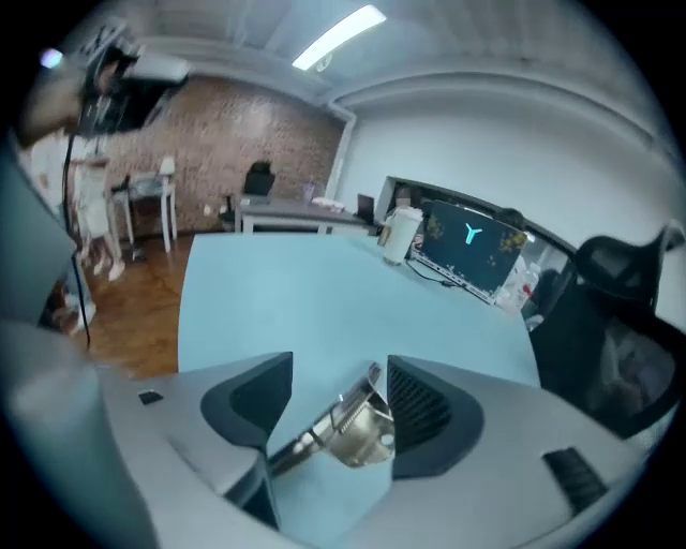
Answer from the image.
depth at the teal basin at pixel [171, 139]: Not found.
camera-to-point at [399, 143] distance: 71 inches.
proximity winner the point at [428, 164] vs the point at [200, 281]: The point at [200, 281].
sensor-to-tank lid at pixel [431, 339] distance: No tank lid in this image.
